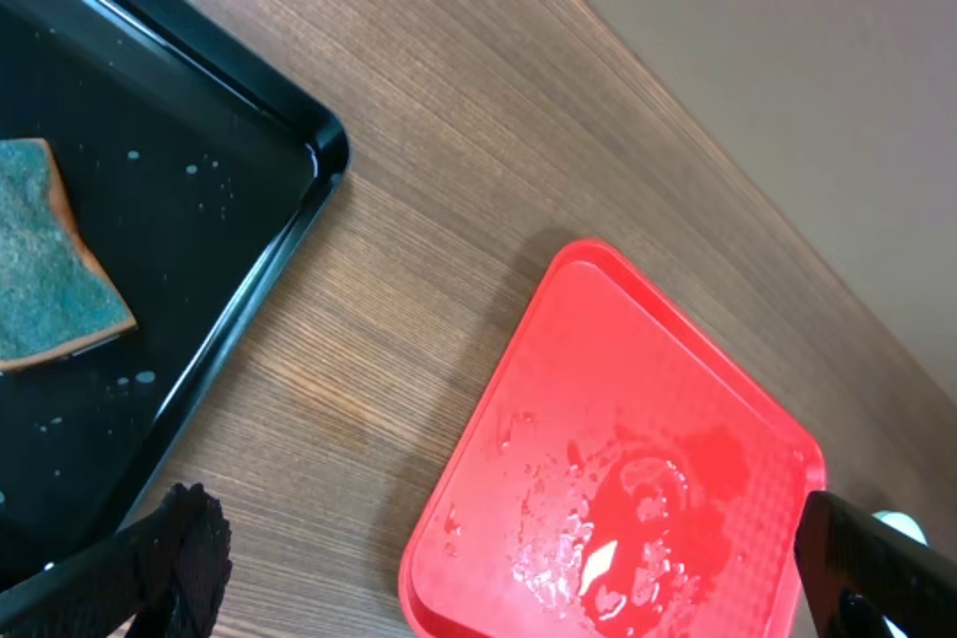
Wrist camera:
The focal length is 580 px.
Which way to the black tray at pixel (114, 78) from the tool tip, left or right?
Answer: left
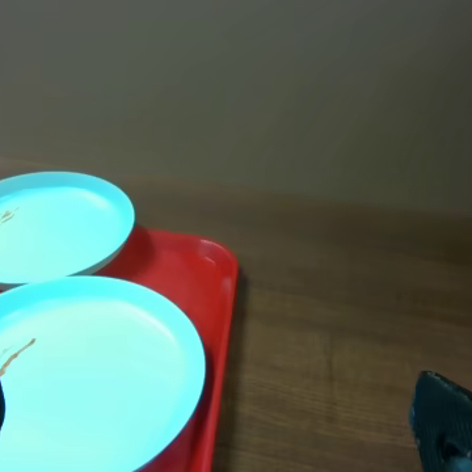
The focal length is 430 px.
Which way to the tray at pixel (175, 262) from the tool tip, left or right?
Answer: left
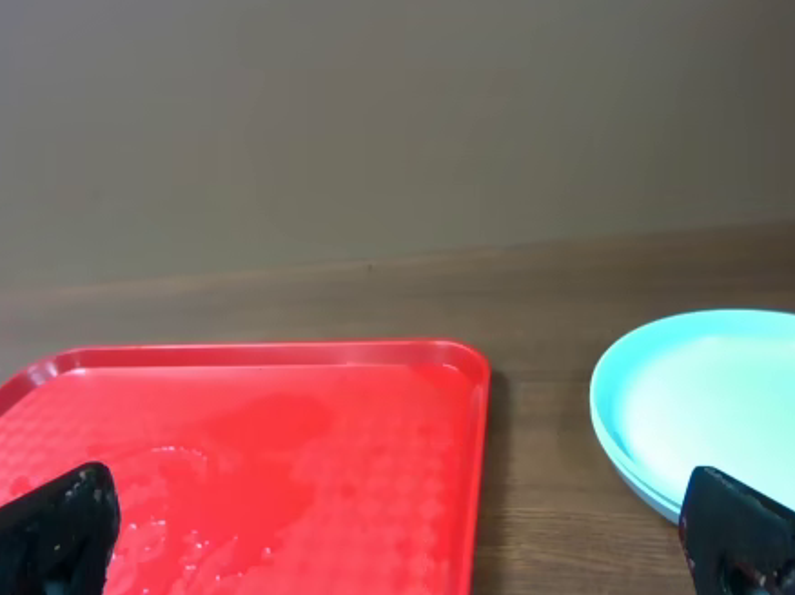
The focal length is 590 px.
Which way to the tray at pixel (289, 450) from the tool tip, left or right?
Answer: left
